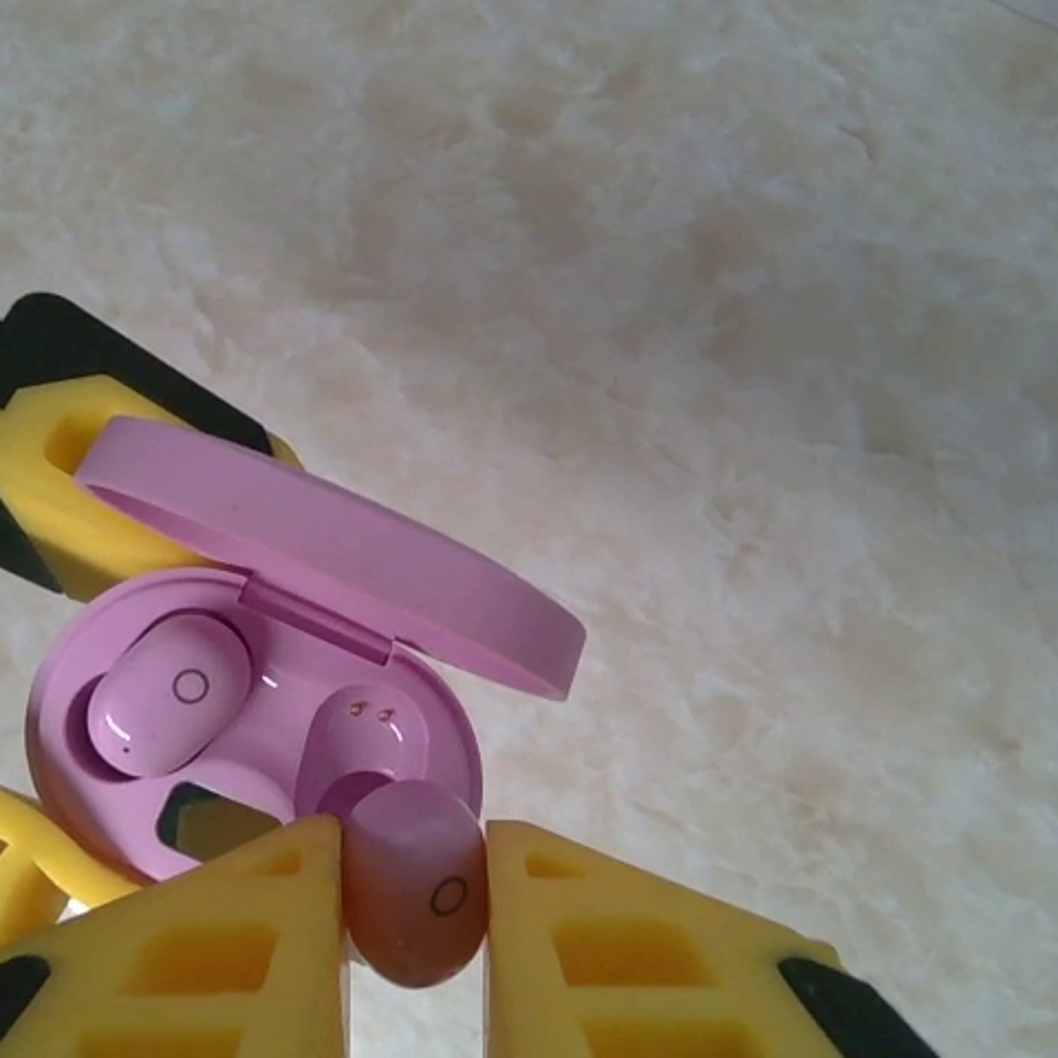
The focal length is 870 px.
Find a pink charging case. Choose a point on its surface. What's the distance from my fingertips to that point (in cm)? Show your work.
Where the fingertips would meet: pixel (418, 865), depth ≈ 9.3 cm
Pink charging case: pixel (214, 704), depth ≈ 10.6 cm
Forward = object depth - fingertip depth = 10.6 - 9.3 = 1.3 cm
Right of the fingertips ≈ -2.5 cm
Down from the fingertips ≈ -1.5 cm
Distance = √(forward² + right² + down²) = √(1.3² + (-2.5)² + (-1.5)²) = 3.2 cm
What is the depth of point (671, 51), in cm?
47.9
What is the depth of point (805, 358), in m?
0.425
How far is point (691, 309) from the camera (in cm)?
43.8
